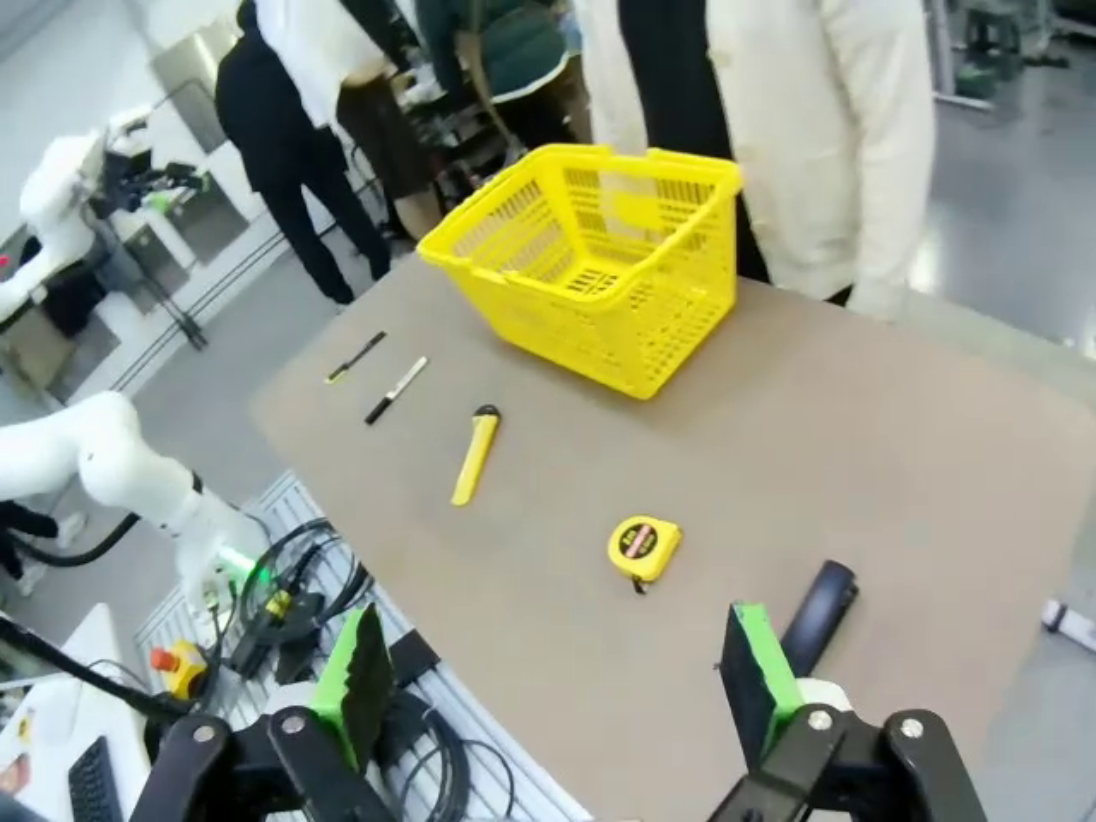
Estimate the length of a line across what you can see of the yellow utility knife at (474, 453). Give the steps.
Physical size ~ 14.3 cm
Edge pixels: (457, 506), (490, 407)
Size in the image = sqrt((490 - 457)**2 + (506 - 407)**2) = 104 px
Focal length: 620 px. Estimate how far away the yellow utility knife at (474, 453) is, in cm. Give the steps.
Distance = focal length * physical size / size in the image = 620 * 14.3 / 104 = 85.2 cm
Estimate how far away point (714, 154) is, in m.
0.68
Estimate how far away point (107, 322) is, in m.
3.40
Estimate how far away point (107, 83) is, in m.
2.79
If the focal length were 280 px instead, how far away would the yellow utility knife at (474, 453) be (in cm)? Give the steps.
Distance = focal length * physical size / size in the image = 280 * 14.3 / 104 = 38.5 cm
